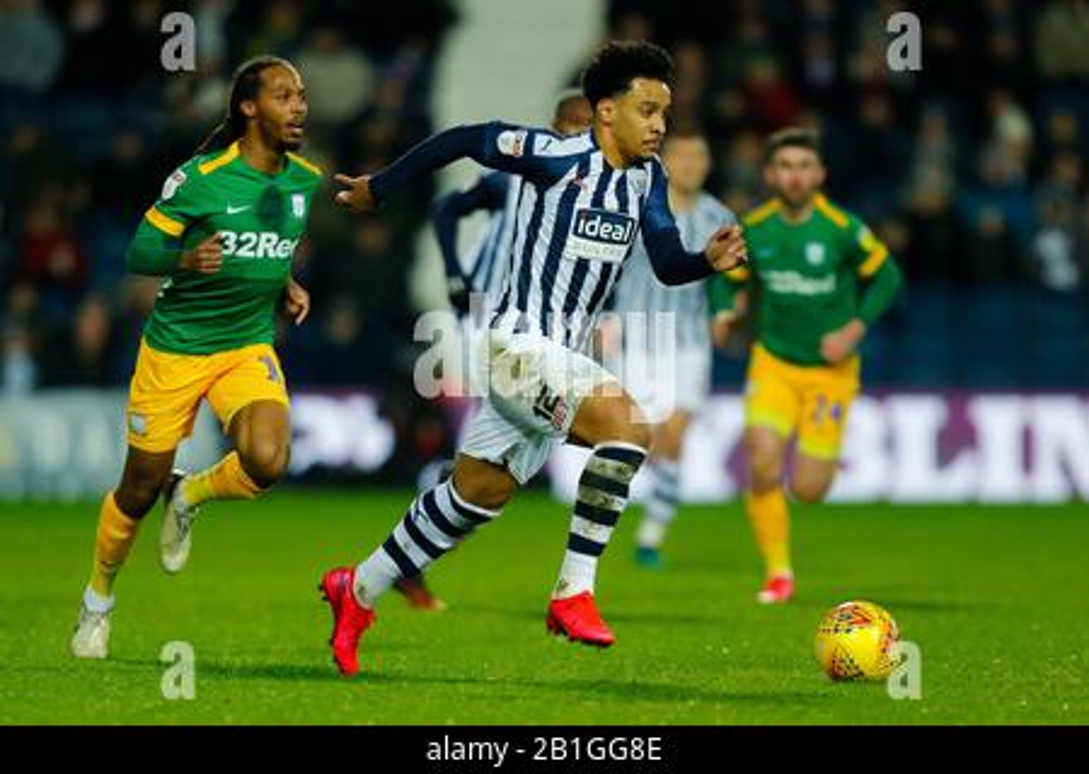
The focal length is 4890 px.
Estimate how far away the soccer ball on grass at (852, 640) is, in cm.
1707.8
